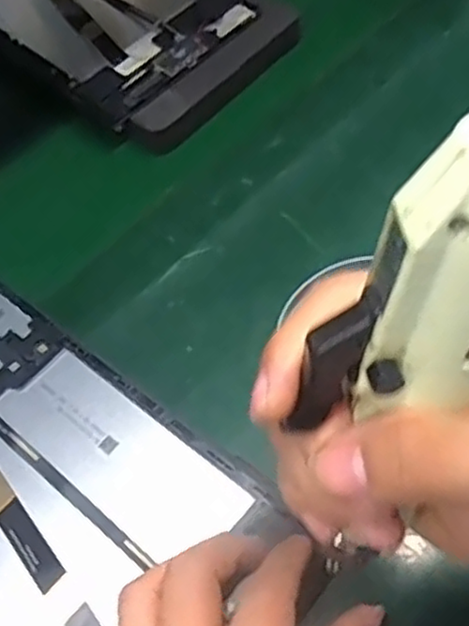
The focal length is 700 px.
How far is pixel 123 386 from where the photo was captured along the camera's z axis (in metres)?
0.363

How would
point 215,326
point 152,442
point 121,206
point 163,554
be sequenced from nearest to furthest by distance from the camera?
point 163,554
point 152,442
point 215,326
point 121,206

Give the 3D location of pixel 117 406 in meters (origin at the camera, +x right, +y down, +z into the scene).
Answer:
(-0.060, 0.048, 0.355)

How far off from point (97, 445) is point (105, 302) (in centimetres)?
10.5

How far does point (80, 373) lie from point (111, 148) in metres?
0.193

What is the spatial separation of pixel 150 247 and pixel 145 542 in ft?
0.628

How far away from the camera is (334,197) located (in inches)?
17.90

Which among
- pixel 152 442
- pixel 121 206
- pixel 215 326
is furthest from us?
pixel 121 206

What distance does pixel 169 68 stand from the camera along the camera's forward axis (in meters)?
0.497

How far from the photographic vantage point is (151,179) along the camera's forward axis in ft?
1.560

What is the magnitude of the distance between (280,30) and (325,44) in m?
0.035

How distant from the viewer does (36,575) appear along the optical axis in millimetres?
309

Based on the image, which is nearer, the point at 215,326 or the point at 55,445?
the point at 55,445

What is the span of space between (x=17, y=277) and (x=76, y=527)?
7.33 inches

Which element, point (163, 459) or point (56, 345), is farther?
point (56, 345)

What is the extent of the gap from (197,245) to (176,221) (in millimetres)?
24

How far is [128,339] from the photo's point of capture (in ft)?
1.327

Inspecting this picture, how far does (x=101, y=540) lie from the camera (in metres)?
0.318

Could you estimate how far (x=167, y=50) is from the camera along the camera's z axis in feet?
1.670

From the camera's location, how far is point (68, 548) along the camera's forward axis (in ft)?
1.038

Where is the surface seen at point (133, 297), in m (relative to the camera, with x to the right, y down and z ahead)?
(-0.060, -0.009, 0.422)

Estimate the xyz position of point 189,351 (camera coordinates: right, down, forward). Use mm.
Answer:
(-26, 22, 402)

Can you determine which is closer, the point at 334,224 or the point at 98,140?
the point at 334,224
